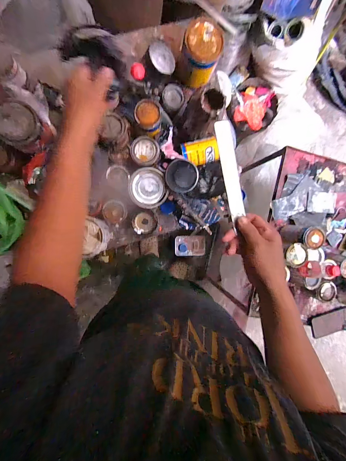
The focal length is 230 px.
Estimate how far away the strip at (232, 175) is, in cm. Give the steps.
Edge pixels: (215, 121), (235, 231)
Actual size: about 19.5 cm
Apparent size = sqrt((235 - 215)^2 + (231 - 121)^2) = 112 px
Distance = focal length * actual size / apparent size = 230 * 19.5 / 112 = 40.0 cm
